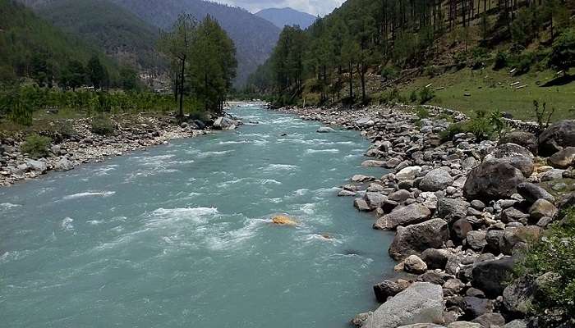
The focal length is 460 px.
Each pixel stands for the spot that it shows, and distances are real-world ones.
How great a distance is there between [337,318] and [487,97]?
122ft

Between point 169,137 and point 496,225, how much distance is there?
37507mm

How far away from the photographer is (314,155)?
3322cm

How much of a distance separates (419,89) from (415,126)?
80.8ft

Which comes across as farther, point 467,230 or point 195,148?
point 195,148

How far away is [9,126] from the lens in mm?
34438

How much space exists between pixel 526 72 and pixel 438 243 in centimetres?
4454

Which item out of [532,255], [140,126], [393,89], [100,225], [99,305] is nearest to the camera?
[532,255]

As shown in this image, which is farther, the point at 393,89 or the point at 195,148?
the point at 393,89

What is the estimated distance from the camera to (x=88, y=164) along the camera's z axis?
104 ft

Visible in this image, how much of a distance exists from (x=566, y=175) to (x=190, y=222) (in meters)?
13.8

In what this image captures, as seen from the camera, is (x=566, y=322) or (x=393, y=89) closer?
(x=566, y=322)

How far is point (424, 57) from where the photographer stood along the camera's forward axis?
7800 centimetres

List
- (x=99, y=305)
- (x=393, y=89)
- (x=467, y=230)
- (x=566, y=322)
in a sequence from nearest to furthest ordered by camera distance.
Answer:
(x=566, y=322), (x=99, y=305), (x=467, y=230), (x=393, y=89)

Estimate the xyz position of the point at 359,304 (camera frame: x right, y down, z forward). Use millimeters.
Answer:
(1811, 3550, 11578)

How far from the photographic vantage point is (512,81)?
163 feet

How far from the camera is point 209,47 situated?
60531 mm

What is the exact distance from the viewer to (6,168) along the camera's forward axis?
27969 millimetres

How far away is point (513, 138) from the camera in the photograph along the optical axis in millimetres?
21125

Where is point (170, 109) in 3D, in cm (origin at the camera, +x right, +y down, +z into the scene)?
(-1541, -719, 6047)

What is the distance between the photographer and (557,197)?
47.4 feet

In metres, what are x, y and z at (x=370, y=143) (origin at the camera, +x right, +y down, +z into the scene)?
(6.80, -1.66, 37.84)

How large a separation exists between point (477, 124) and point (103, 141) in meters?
29.5
